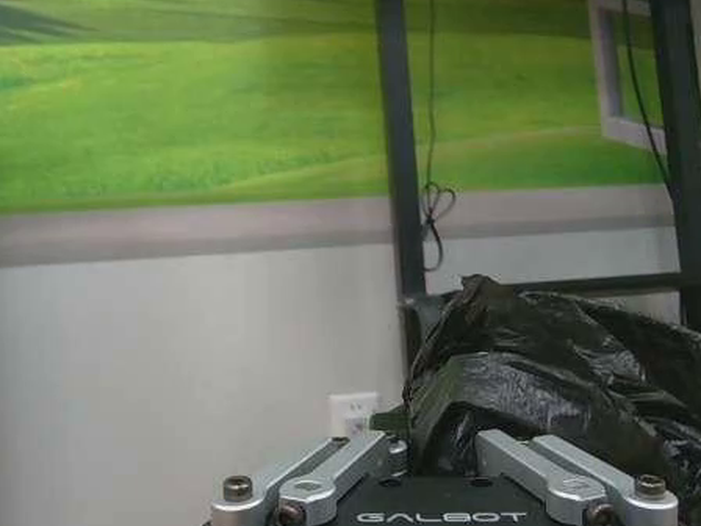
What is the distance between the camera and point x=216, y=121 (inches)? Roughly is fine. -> 43
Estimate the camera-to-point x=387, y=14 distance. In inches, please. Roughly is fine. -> 39
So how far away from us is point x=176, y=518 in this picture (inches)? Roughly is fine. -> 39
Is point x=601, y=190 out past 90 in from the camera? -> No.
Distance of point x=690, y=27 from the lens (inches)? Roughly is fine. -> 46
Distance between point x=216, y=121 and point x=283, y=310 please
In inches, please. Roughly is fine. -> 14
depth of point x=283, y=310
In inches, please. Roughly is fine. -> 42
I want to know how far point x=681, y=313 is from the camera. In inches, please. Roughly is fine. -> 41
